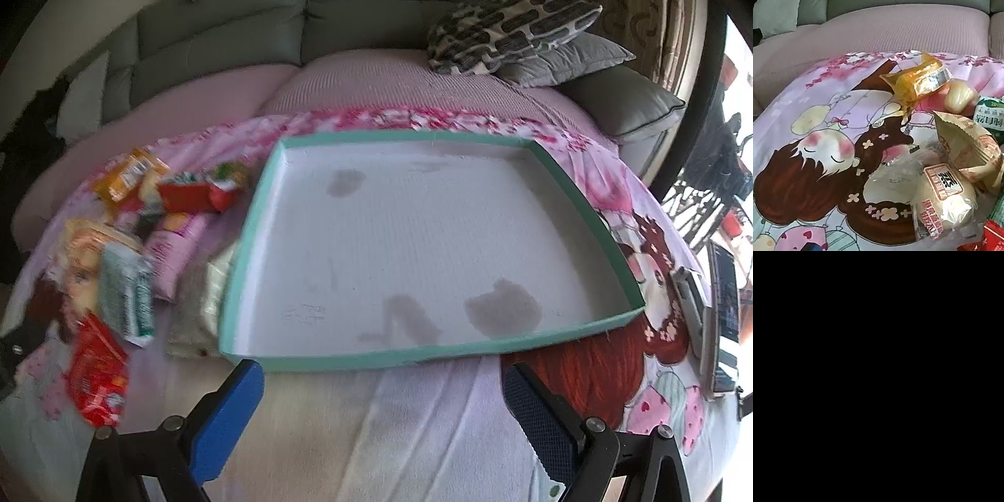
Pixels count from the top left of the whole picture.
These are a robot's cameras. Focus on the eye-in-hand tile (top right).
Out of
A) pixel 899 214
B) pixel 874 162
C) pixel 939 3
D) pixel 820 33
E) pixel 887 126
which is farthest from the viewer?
pixel 939 3

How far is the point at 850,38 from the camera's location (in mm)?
669

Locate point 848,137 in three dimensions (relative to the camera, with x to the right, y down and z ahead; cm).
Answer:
(-3.8, 1.5, 30.3)

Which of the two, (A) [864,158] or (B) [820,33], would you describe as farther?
(B) [820,33]

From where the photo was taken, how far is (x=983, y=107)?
0.880 ft

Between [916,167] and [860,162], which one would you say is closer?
[916,167]

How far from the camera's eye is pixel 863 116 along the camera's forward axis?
326 mm

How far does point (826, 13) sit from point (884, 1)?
0.35 metres

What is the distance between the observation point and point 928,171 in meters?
0.18

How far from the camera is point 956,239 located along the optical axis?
0.17 meters

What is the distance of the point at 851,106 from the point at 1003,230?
0.868 ft

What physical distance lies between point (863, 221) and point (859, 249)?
0.094 ft

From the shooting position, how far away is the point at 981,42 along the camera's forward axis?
558 mm

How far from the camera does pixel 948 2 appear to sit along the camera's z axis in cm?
87.4

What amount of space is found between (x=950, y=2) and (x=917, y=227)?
96.4 cm

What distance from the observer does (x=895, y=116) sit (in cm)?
31.8

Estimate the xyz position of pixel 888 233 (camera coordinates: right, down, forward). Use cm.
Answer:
(0.7, 9.7, 19.6)
